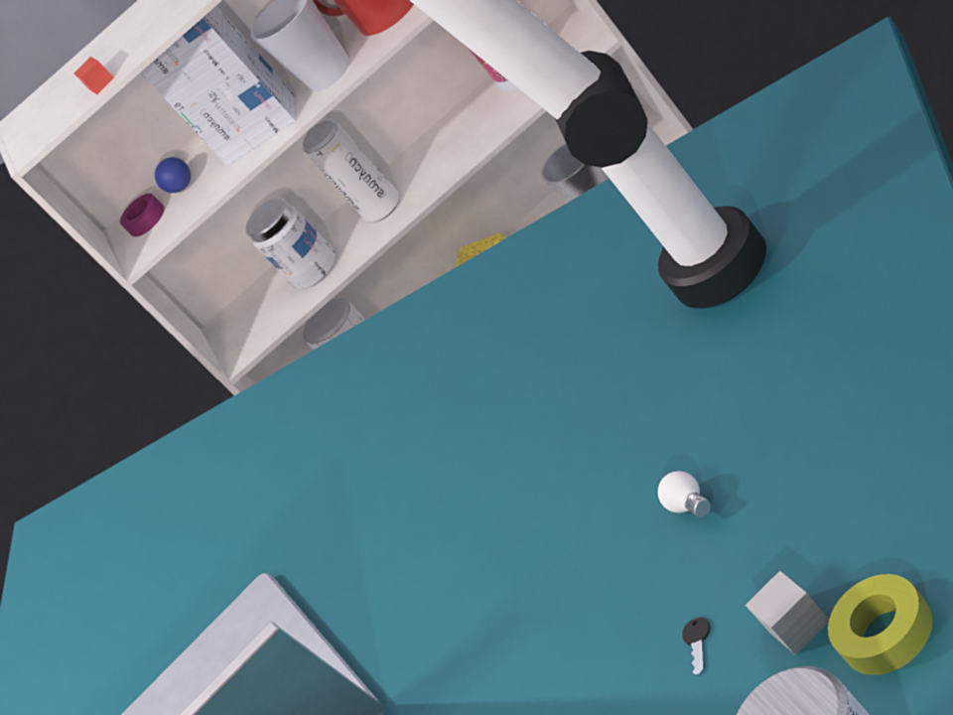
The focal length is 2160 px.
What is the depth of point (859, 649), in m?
1.33
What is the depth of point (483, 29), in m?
1.51
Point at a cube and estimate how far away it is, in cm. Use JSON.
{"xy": [787, 612], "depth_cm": 136.7}
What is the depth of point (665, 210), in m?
1.62
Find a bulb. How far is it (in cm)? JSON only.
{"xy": [682, 495], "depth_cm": 151.1}
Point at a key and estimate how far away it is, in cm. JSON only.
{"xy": [696, 641], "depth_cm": 143.9}
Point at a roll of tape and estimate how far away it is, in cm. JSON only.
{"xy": [890, 641], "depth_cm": 131.7}
